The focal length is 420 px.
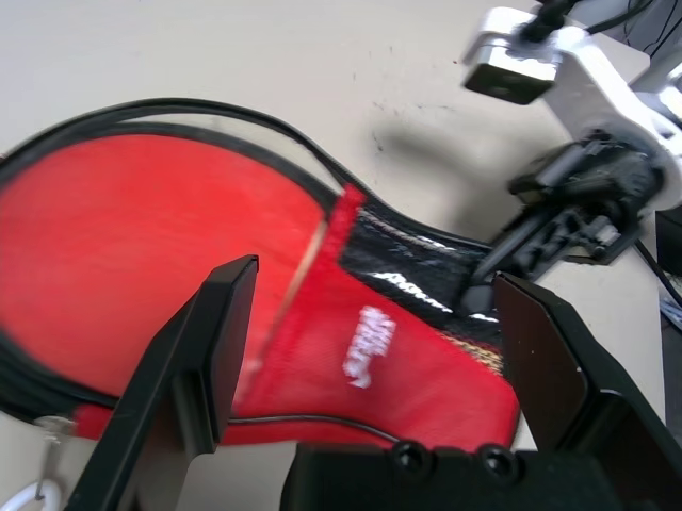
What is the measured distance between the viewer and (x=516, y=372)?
0.111 metres

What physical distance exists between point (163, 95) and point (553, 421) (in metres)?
0.296

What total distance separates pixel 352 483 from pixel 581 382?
53 mm

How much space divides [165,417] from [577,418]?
7.8 centimetres

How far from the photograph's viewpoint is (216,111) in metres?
0.282

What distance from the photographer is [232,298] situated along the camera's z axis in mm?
99

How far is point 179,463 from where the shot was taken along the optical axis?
0.081 m

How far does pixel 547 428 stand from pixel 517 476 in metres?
0.040

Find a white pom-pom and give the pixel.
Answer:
(14, 498)

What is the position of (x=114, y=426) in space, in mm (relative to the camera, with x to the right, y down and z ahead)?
(-36, 27, 66)

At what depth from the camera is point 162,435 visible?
0.236 ft

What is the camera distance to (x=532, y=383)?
0.333 ft

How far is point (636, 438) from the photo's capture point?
74 mm

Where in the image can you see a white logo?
[368,342]

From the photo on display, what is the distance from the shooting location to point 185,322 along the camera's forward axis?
0.294 ft

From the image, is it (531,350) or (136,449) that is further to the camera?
(531,350)

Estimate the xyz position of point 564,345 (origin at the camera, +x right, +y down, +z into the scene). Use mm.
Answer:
(48, 19, 90)

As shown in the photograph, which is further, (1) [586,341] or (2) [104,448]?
(1) [586,341]

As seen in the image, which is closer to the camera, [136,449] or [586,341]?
[136,449]
